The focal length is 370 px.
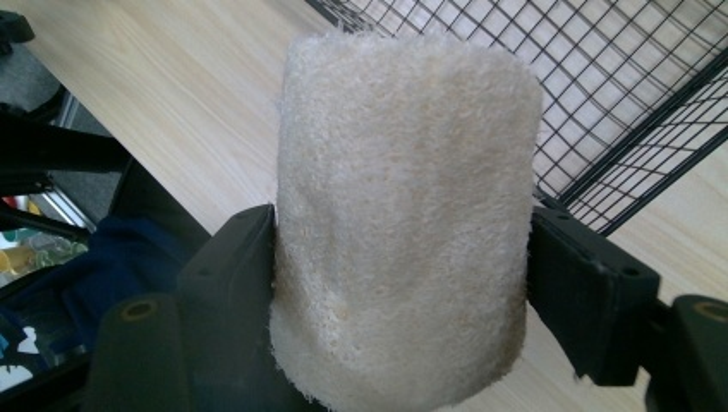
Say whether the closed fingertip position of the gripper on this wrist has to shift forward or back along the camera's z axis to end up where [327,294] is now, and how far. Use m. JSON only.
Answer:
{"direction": "back", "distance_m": 0.034}

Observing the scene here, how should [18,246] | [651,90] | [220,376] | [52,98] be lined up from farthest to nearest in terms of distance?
[18,246]
[52,98]
[651,90]
[220,376]

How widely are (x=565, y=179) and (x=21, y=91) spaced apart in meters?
1.796

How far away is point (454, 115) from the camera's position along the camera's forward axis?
6.7 cm

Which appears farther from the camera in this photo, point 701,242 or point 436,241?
point 701,242

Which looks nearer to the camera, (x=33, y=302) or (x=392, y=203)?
(x=392, y=203)

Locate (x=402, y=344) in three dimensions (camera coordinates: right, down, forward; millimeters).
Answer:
(8, 28, 77)

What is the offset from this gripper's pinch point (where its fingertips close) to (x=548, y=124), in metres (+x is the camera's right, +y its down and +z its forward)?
(0.100, -0.054, 0.106)

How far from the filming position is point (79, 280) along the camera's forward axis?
418 mm

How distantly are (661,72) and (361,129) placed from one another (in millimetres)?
212

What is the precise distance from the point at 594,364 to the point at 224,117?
11.34 inches

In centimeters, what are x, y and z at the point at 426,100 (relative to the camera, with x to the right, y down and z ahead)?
(1.1, -1.8, 6.5)

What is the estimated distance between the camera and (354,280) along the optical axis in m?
0.075

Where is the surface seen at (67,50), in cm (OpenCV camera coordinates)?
(-27.0, -14.2, 33.8)

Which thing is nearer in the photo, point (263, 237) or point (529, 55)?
point (263, 237)

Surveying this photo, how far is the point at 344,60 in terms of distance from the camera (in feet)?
0.220

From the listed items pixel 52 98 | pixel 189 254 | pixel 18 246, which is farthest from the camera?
pixel 18 246

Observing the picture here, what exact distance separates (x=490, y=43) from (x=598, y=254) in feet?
0.616

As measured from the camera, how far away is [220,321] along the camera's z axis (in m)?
0.066

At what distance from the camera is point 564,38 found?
208 millimetres

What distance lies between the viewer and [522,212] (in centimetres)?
7.8

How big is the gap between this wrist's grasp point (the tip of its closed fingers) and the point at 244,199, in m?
0.213

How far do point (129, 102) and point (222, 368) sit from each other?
1.094ft

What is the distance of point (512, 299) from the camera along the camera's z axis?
0.083 meters

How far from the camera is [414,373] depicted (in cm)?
7.8

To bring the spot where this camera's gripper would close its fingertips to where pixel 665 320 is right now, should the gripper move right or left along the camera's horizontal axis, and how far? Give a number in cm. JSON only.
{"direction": "right", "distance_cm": 4.4}
